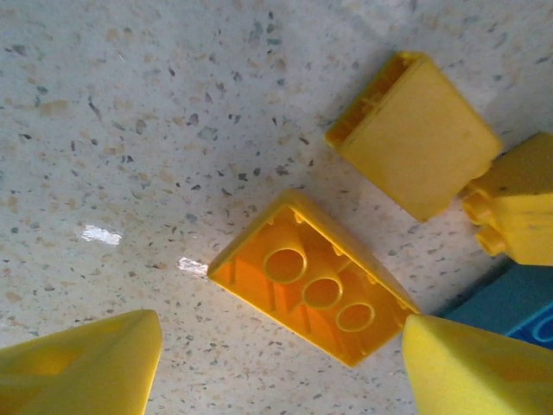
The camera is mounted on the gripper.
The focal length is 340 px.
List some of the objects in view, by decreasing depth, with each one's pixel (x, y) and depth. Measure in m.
blue toy block: [518, 304]; 0.119 m
yellow toy block: [512, 203]; 0.098 m
yellow toy block: [293, 263]; 0.097 m
yellow toy block: [409, 131]; 0.088 m

